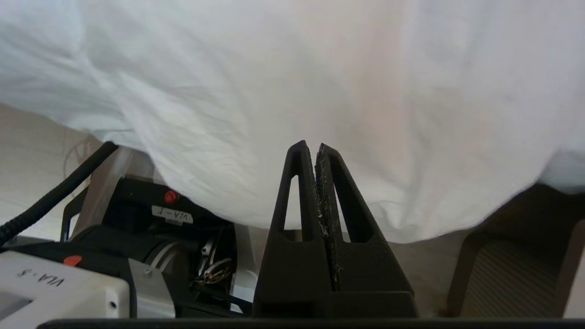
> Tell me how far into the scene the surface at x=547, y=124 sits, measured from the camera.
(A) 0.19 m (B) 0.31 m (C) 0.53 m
A
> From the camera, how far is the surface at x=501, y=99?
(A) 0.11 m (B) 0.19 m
B
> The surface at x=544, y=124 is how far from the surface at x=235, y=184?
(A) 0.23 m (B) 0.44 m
A
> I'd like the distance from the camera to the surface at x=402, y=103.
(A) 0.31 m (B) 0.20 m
B
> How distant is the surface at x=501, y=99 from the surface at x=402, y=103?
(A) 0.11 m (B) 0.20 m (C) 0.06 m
C
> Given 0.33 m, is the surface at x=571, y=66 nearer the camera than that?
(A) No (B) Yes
B
